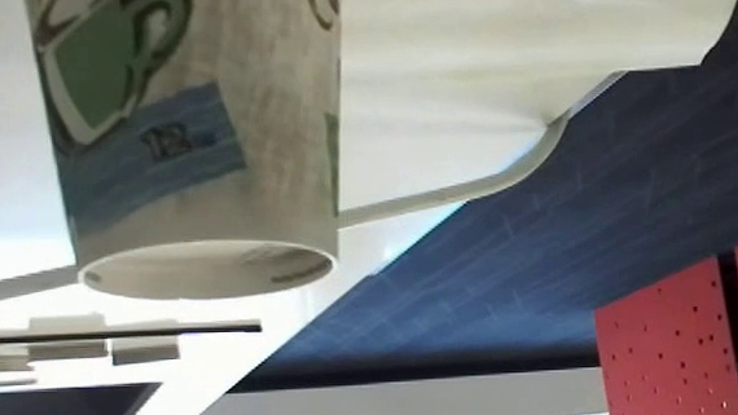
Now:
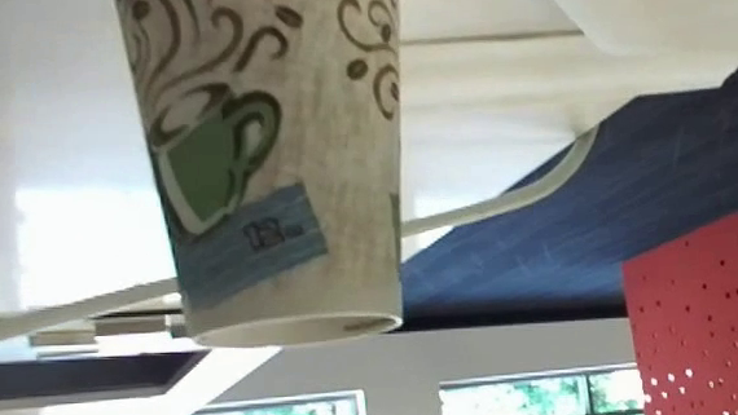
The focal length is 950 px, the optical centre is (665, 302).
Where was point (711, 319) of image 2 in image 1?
[684, 366]
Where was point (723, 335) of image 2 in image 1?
[696, 382]
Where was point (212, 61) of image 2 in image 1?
out of view
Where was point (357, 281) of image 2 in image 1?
[282, 204]
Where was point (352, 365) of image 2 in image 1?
out of view
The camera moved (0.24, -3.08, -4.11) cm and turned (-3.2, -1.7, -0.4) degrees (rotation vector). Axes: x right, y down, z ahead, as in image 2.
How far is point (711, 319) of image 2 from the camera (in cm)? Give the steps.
In image 1: (684, 366)
Lens distortion: small
With the camera's turn undone = (684, 366) rotated by (3.2, 1.7, 0.4) degrees = (712, 313)
Parallax in y = 313 − 319 = -6 px, too small to triangulate
Depth ≈ 463.2 cm
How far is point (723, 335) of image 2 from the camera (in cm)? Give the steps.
In image 1: (696, 382)
Lens distortion: small
With the camera's turn undone = (696, 382) rotated by (3.2, 1.7, 0.4) degrees = (724, 329)
Parallax in y = 329 − 335 = -6 px, too small to triangulate
Depth ≈ 459.9 cm
